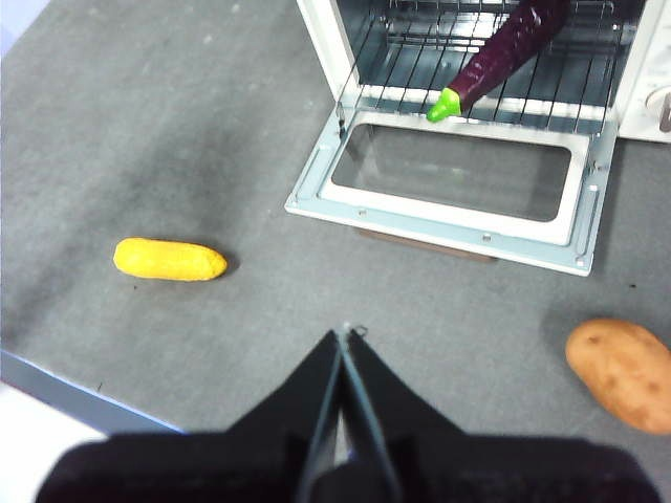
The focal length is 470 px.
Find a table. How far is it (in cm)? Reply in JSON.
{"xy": [157, 126], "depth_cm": 65.9}
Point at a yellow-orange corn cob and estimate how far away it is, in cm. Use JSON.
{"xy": [170, 260], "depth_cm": 50.5}
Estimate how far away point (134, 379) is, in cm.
49.8
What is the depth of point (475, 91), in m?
0.427
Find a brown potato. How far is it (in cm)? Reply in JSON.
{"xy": [626, 374], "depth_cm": 33.9}
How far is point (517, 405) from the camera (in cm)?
39.8
